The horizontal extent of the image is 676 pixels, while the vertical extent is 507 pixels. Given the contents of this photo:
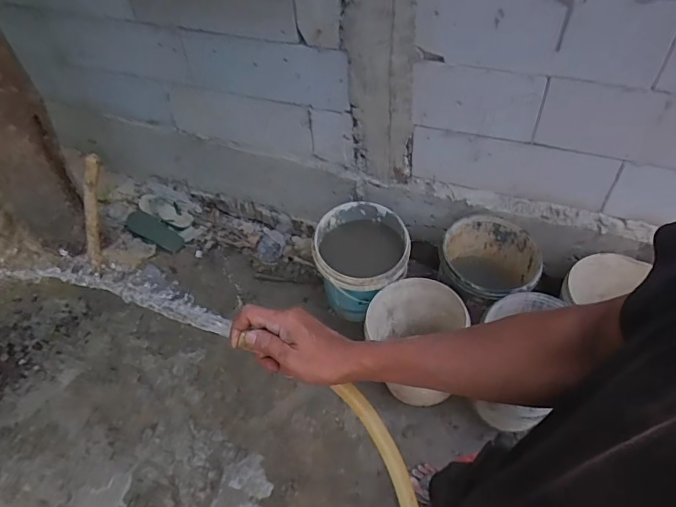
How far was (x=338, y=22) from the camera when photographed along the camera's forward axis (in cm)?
120.8

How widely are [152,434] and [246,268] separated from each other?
67.3 cm

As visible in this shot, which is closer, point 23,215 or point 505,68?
point 505,68

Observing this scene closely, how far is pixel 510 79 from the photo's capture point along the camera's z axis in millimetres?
1155

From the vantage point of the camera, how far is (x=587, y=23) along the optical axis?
3.357 feet

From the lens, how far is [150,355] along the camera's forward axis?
1544mm

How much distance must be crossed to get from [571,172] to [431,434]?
0.87m

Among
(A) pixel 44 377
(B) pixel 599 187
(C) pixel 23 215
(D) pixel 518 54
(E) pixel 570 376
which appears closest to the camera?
(E) pixel 570 376

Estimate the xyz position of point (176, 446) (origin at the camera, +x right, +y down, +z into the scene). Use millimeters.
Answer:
(-452, 544, 1307)

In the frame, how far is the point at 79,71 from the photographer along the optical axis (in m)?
1.74

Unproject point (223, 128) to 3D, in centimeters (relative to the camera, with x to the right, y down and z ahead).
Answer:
(-40.3, -44.3, 163.7)

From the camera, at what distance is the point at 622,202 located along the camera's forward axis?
1.27 metres

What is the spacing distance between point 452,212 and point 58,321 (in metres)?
1.39

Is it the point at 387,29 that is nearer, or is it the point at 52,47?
the point at 387,29

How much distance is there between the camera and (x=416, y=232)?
159.4cm

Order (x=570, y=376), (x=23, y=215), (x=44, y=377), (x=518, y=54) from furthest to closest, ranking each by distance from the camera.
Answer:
(x=23, y=215), (x=44, y=377), (x=518, y=54), (x=570, y=376)

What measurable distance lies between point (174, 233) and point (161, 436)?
843 mm

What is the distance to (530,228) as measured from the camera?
1.42 meters

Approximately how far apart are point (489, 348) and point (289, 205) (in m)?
1.43

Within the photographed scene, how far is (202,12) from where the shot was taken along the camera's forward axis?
51.36 inches

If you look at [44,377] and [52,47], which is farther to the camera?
[52,47]

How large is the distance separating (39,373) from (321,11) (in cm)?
135.5

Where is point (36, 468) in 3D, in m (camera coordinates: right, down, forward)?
(-0.816, 0.584, 1.279)
